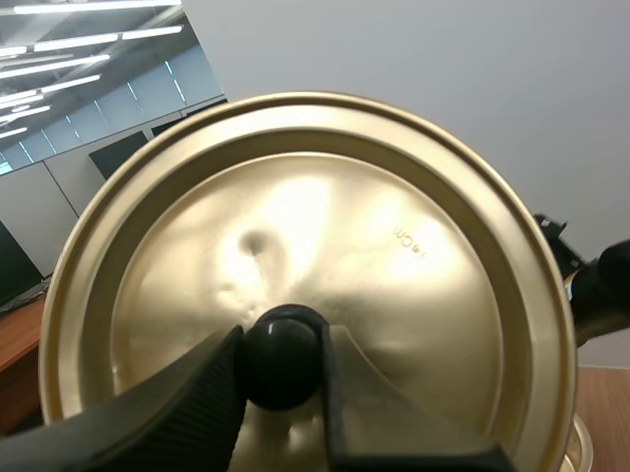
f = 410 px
Question: In this picture, how far from the camera is the lid at <330, 250>?
1. 14 centimetres 2. 8 centimetres 3. 2 centimetres 4. 4 centimetres
Answer: 1

Question: In this picture, how far from the camera is the surface at <326, 282>?
1. 30 centimetres 2. 14 centimetres 3. 139 centimetres 4. 65 centimetres
Answer: 2

Question: In this picture, how far from the camera is the surface at <188, 240>?
1. 23 centimetres 2. 15 centimetres 3. 10 centimetres 4. 35 centimetres
Answer: 2

Question: In this picture, how far from the camera is the surface at <373, 348>?
1. 13 centimetres 2. 22 centimetres
Answer: 1

Question: In this picture, how far from the camera is the surface at <614, 140>?
1. 78 centimetres 2. 25 centimetres 3. 44 centimetres
Answer: 3

Question: In this picture, how far from the camera is the surface at <594, 308>?
1. 29 centimetres 2. 15 centimetres
Answer: 1

Question: How far is the surface at <373, 348> located from the lid at <330, 250>? Round it.
Answer: 4 centimetres

